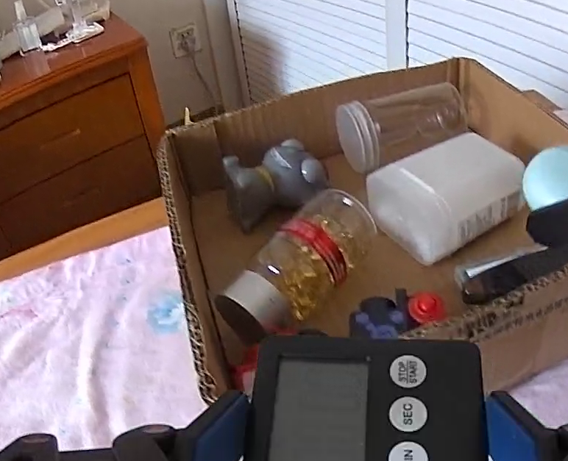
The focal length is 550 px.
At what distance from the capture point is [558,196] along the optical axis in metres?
0.21

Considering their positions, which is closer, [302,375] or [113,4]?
[302,375]

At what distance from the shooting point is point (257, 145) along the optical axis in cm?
41.4

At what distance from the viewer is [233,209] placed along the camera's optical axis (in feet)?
1.23

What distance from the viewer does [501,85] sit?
37.8 cm

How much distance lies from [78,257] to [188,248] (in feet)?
0.47

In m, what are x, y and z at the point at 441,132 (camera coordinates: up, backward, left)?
(0.079, -0.421, -0.123)

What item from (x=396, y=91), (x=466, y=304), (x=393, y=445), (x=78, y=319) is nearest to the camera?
(x=393, y=445)

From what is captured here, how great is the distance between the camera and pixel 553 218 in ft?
0.61

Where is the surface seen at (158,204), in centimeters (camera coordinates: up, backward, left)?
(2.2, -44.5, 10.4)

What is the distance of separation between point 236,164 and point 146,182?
0.90 metres

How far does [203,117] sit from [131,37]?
23.97 inches

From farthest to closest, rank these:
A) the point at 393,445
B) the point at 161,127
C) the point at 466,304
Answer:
the point at 161,127, the point at 466,304, the point at 393,445

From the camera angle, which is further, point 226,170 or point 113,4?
point 113,4

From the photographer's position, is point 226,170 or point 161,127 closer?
point 226,170

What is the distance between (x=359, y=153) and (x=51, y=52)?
0.94 meters

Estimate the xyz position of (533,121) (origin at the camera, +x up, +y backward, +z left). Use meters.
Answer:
(0.079, -0.351, -0.171)

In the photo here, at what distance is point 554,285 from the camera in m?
0.22

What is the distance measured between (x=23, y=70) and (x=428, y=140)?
0.93m

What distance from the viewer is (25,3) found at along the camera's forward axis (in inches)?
46.73

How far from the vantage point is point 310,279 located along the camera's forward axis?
0.28m

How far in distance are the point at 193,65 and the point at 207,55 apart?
0.05 metres

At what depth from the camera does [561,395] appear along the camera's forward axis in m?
0.25
